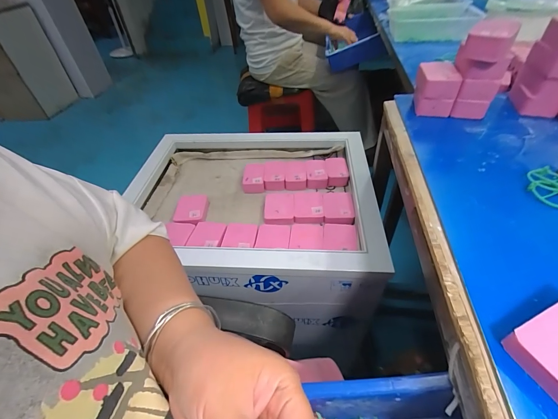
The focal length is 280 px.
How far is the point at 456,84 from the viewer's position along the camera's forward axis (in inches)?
14.83

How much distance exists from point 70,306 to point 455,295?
0.875 ft

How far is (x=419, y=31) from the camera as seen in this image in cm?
68.3

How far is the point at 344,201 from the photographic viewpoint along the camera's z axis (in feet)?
1.810

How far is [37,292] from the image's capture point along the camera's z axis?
15.3cm

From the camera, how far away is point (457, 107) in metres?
0.397

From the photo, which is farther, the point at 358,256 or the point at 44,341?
the point at 358,256

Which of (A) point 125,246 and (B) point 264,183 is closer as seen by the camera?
(A) point 125,246

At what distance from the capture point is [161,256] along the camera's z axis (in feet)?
0.912

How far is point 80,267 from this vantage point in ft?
0.635

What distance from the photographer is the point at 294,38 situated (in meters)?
1.061

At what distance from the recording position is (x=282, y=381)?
162 mm

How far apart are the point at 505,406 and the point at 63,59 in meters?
3.008

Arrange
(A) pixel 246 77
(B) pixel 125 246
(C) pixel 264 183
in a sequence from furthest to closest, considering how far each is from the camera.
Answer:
(A) pixel 246 77 > (C) pixel 264 183 > (B) pixel 125 246

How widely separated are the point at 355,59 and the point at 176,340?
1108mm

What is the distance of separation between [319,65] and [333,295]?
97.9cm

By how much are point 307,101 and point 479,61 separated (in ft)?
3.284

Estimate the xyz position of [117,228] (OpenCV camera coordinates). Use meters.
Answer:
(-0.162, 0.019, 0.280)

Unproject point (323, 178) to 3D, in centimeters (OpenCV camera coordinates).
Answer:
(9.7, -6.7, 59.9)

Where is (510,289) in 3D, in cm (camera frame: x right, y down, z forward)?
(17.9, 6.2, 21.5)

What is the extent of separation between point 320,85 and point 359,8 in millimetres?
620

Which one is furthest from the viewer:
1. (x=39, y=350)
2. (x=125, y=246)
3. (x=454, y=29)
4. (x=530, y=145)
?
(x=454, y=29)

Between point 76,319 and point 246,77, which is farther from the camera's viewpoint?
point 246,77
